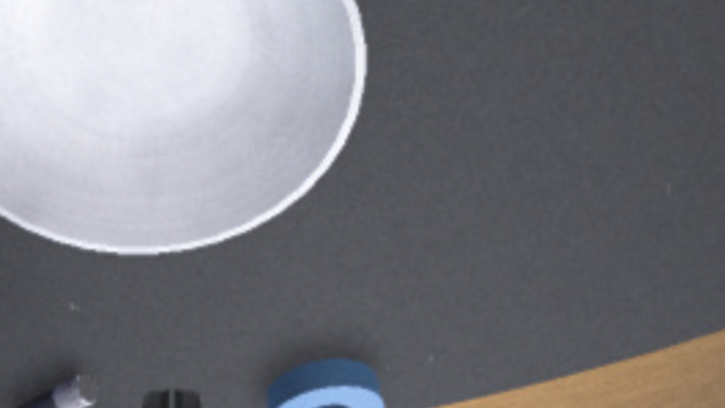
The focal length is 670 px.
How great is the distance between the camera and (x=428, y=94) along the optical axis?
26.7 cm

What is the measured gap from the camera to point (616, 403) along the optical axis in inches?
96.48

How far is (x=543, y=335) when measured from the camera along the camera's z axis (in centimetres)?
41.1

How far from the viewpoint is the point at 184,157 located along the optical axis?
9.71 inches

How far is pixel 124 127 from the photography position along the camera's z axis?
237 millimetres

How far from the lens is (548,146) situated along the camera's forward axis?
0.990ft

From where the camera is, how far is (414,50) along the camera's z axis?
0.252m

